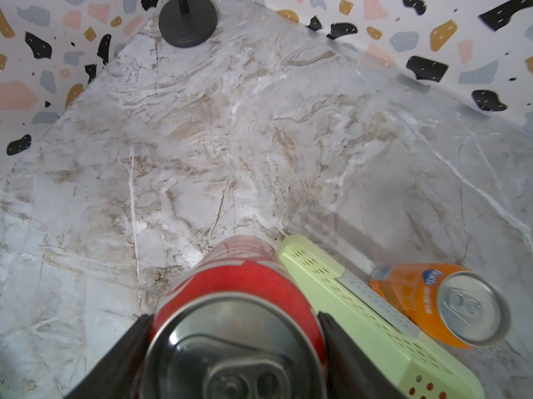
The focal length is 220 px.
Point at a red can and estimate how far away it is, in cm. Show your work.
Position in the image: (235, 331)
Edges: (154, 317), (315, 316)
Size in the image = √((315 − 154)² + (317 − 316)²) = 161 px
Real size ≈ 5.4 cm
Depth = focal length × real size / size in the image = 220 × 5.4 / 161 = 7.4 cm
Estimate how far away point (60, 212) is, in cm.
36.2
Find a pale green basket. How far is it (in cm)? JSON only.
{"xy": [413, 362], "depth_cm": 26.3}
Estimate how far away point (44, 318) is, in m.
0.324
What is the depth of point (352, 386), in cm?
6.8
